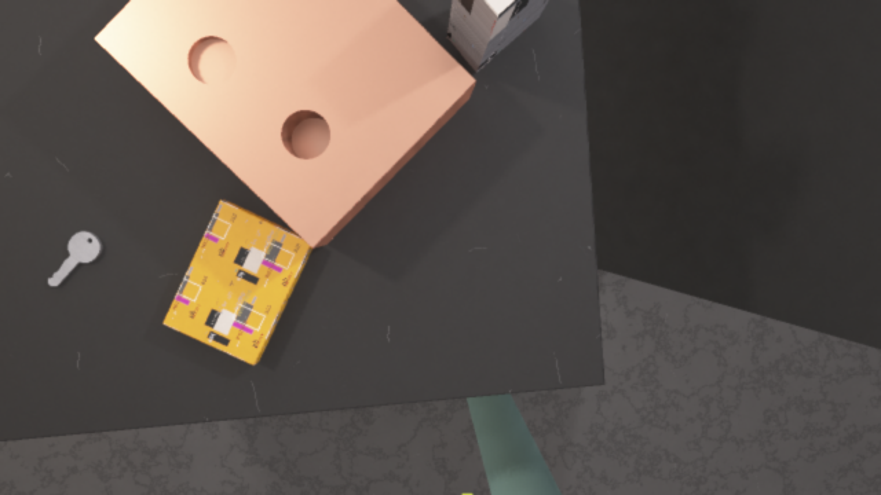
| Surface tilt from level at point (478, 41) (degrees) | 90 |
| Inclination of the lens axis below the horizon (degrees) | 86 |
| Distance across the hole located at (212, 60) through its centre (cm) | 3.3 |
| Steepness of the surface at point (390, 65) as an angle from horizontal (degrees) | 0 |
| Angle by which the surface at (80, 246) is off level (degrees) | 1 |
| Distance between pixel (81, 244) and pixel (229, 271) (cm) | 12.0 |
